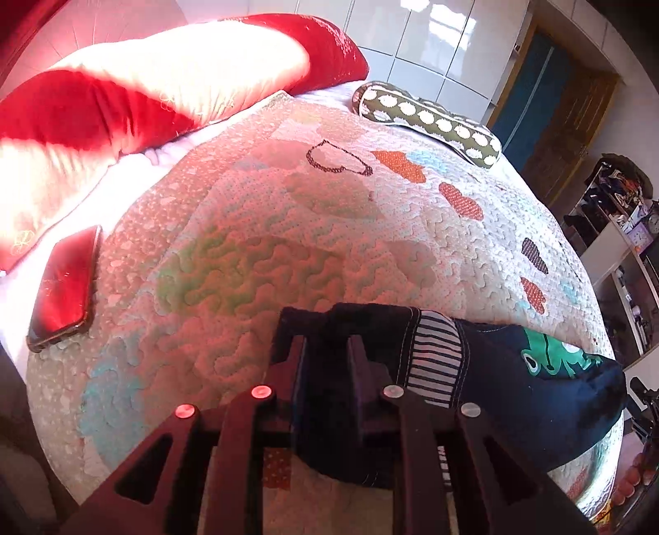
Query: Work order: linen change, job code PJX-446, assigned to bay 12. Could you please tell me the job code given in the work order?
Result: The job code is PJX-446.
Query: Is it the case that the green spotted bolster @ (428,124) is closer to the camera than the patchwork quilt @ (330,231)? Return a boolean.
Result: false
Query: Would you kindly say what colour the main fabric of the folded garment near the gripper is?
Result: The main fabric of the garment is dark navy blue.
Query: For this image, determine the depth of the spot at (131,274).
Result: 6.5 in
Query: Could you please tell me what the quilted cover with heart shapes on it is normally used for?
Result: It is normally used for covering a bed and keeping a sleeper warm.
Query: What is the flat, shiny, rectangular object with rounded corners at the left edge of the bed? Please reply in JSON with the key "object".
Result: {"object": "smartphone"}
